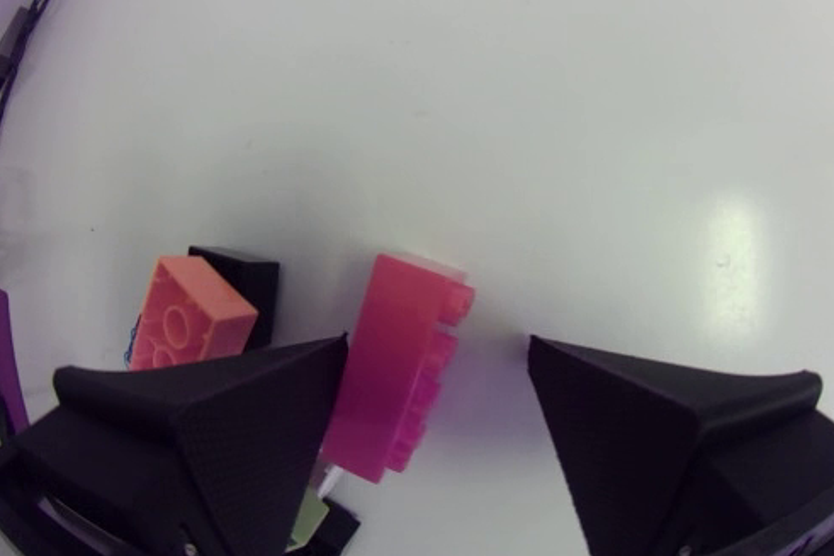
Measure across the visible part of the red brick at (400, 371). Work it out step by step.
Real size: about 2.6 cm
Edges: (348, 354), (439, 384)
Apparent size = sqrt((439 - 348)^2 + (384 - 354)^2) = 96 px
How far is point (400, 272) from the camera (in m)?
0.10
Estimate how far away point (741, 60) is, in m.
0.10
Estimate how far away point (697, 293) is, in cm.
10.5
